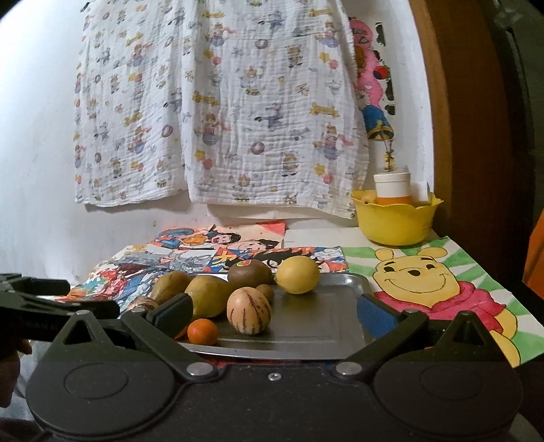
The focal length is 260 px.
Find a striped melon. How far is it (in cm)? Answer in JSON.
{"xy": [249, 315], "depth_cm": 25.7}
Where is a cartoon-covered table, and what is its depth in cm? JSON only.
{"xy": [476, 272], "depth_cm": 33.4}
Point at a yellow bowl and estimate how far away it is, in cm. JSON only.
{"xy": [396, 217], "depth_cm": 45.0}
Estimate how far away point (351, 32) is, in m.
0.47
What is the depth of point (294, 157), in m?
0.61
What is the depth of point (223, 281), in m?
0.32
